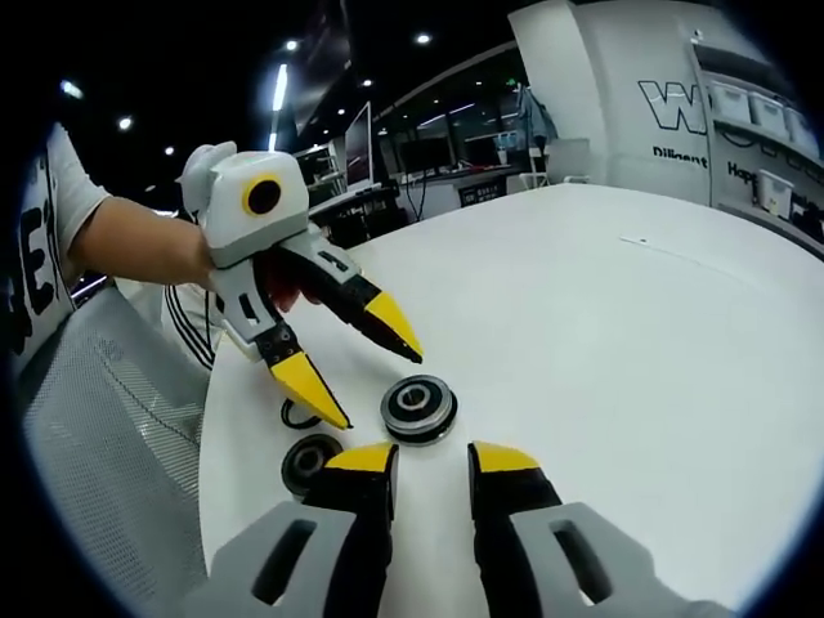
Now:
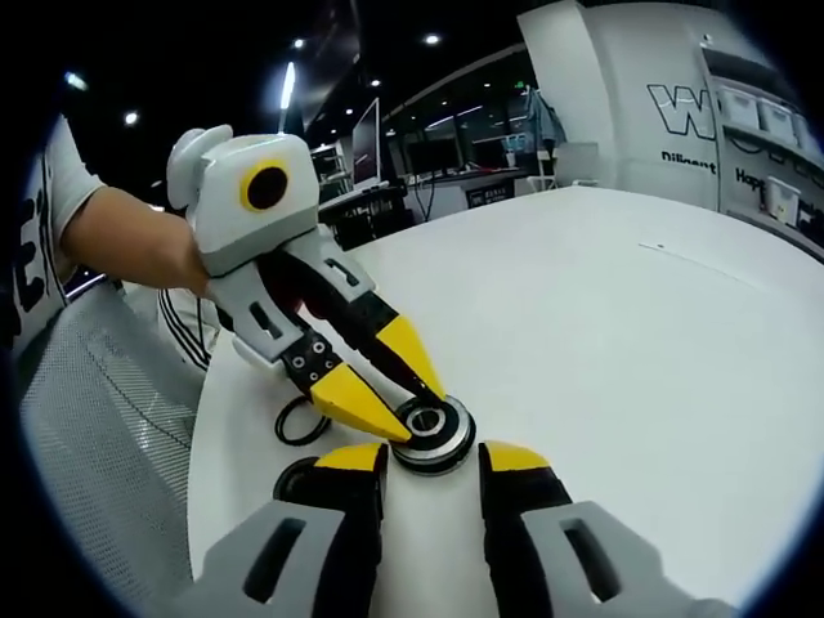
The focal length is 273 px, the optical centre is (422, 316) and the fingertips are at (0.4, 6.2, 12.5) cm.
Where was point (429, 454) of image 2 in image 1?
[414, 425]
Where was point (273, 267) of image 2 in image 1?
[272, 260]
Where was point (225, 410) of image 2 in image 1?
[231, 403]
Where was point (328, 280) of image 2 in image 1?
[322, 267]
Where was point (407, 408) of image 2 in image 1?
[399, 387]
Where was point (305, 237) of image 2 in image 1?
[298, 236]
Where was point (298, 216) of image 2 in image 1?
[290, 220]
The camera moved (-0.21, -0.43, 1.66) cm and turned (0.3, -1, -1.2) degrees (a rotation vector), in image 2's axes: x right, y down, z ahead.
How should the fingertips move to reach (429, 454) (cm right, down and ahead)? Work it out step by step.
Same point in image 1: (414, 425)
Lens distortion: too large to triangulate
Depth by eye ≈ 11.0 cm
Right of the camera ≈ 0.3 cm
Down from the camera ≈ 6.1 cm
Offset = (right, down, depth) - fingertips = (0.3, 6.1, 11.0) - (0.4, 6.2, 12.5) = (-0.1, -0.1, -1.5) cm
Between the fingers? yes
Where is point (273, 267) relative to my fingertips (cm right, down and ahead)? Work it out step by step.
Same point in image 1: (272, 260)
Lens distortion: too large to triangulate
Depth by eye ≈ 15.0 cm
Right of the camera ≈ -9.3 cm
Down from the camera ≈ -3.1 cm
Offset = (right, down, depth) - fingertips = (-9.3, -3.1, 15.0) - (0.4, 6.2, 12.5) = (-9.7, -9.3, 2.5) cm
Between the fingers? no
